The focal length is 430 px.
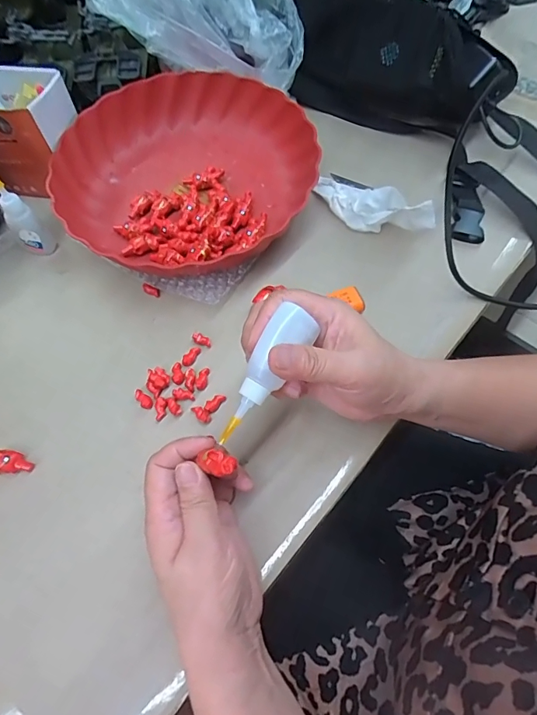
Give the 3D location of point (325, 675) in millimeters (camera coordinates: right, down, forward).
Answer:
(46, 259, 356)

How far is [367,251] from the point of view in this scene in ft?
1.372

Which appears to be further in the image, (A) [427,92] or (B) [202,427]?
(A) [427,92]

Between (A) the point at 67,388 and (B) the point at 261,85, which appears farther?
(B) the point at 261,85

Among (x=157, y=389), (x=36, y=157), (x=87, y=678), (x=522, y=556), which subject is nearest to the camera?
(x=522, y=556)

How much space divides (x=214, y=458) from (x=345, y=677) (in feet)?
0.776

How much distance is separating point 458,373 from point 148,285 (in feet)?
0.892

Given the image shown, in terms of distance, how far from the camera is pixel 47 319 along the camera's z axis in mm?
398

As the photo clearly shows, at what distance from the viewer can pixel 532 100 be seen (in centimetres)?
52.0

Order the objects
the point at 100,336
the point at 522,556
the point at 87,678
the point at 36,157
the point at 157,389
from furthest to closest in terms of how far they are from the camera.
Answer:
the point at 36,157, the point at 100,336, the point at 157,389, the point at 87,678, the point at 522,556

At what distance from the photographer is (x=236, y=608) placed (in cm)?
24.3

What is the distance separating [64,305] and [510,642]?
1.316ft

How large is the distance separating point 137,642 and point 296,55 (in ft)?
1.796

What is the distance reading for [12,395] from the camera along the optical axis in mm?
363

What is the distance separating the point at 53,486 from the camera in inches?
12.82

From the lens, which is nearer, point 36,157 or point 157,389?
point 157,389

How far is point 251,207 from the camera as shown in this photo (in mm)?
425

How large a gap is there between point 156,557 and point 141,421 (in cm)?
12.4

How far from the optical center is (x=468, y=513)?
404 millimetres

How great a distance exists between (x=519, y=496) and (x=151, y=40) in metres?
0.501

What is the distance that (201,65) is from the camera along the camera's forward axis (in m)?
0.449

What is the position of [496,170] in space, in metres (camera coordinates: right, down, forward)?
(0.230, -0.188, 0.436)

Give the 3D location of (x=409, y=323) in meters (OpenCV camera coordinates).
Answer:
(0.128, -0.031, 0.394)
